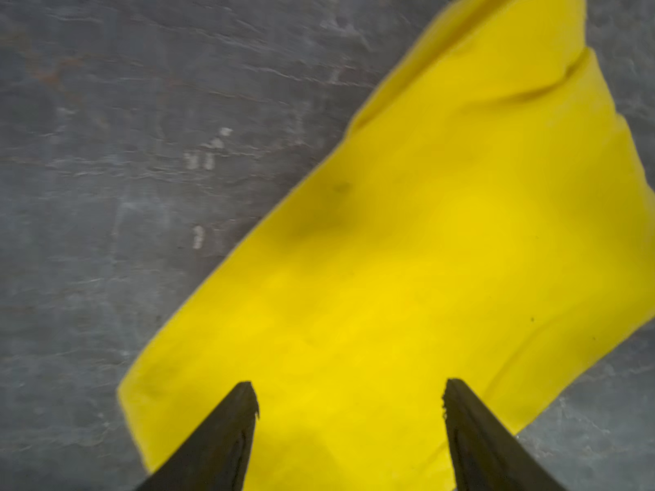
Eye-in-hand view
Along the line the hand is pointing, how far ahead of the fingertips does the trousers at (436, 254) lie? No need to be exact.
0.09 m.
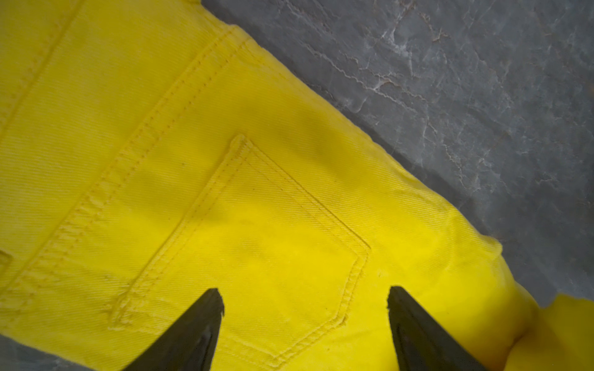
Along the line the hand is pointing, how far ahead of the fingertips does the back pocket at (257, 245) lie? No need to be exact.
0.04 m.
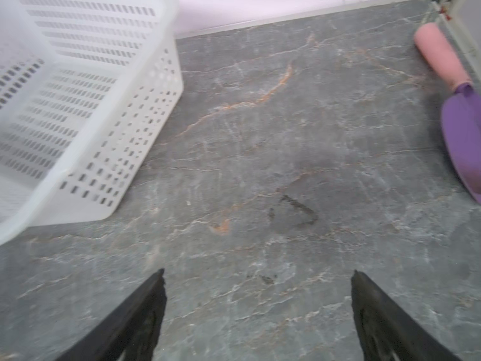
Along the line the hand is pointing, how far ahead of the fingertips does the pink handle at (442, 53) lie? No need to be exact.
0.21 m.
